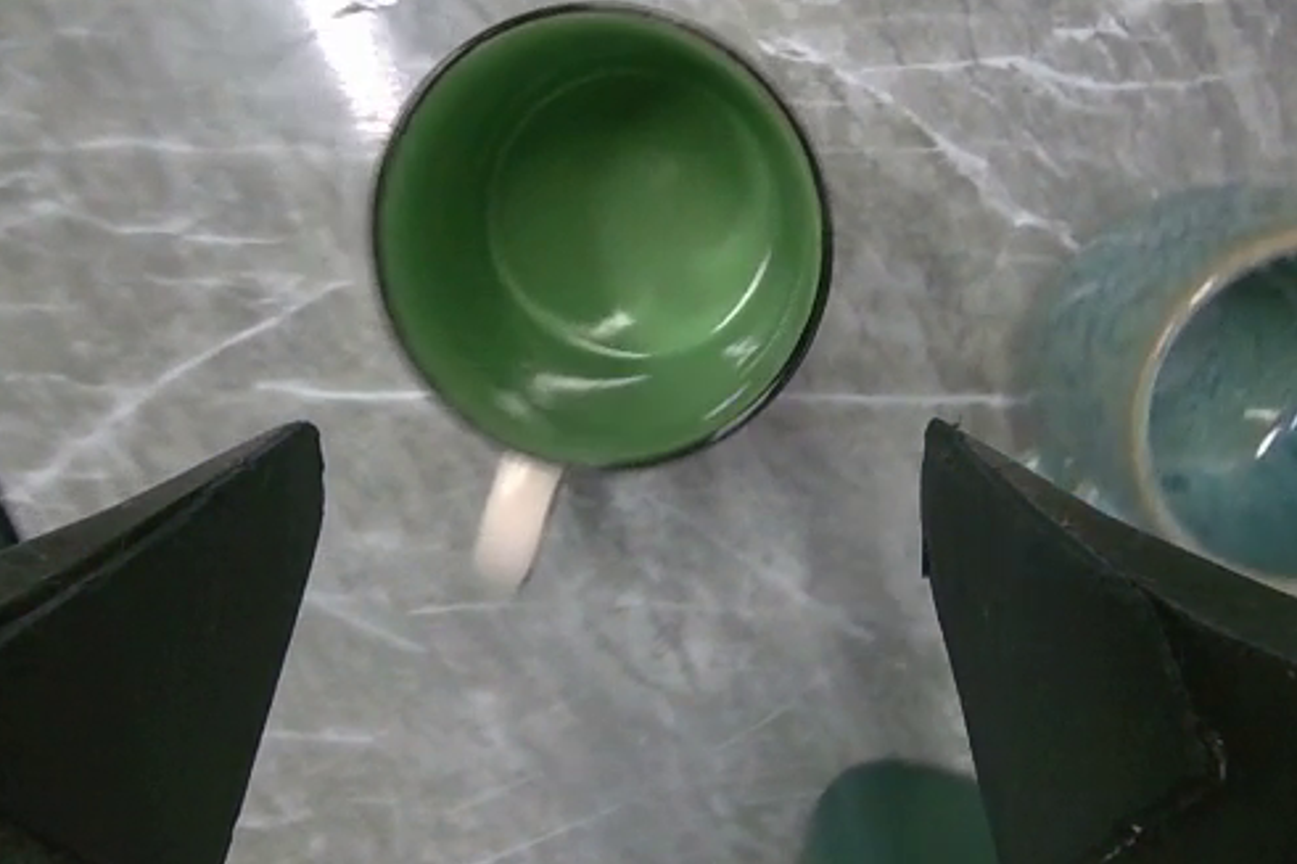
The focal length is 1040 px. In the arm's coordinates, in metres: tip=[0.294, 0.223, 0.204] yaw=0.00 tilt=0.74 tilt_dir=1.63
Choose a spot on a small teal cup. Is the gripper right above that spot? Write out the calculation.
Small teal cup: at (1250, 363)
Where the gripper would land: (675, 301)
Error right in the picture ~ 0.177 m
Error up in the picture ~ -0.018 m
Picture right, in the arm's axes = (cos(yaw), sin(yaw)) = (cos(0.00), sin(0.00)) = (1.000, 0.000)
Picture up, in the arm's axes = (-sin(yaw), cos(yaw)) = (0.000, 1.000)
Move = error right * picture right + error up * picture up = 0.177 * (1.000, 0.000) + (-0.018) * (0.000, 1.000) = (0.177, -0.018) m
Goal = tip + move = (0.294, 0.223) + (0.177, -0.018) = (0.471, 0.205) m
Length of the move = sqrt(0.177**2 + (-0.018)**2) = 0.178 m
Lined up (within 0.02 m)? 0.178 >= 0.02, so no
